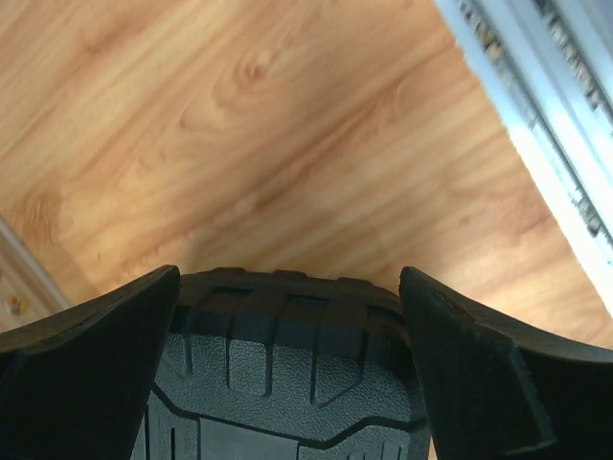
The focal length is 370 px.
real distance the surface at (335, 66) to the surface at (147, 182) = 11.9 cm
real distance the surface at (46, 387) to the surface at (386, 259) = 14.6 cm
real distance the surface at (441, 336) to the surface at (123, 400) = 9.3 cm
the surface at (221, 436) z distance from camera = 15.4 cm
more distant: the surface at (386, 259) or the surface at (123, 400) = the surface at (386, 259)
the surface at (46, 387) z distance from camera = 7.4 cm
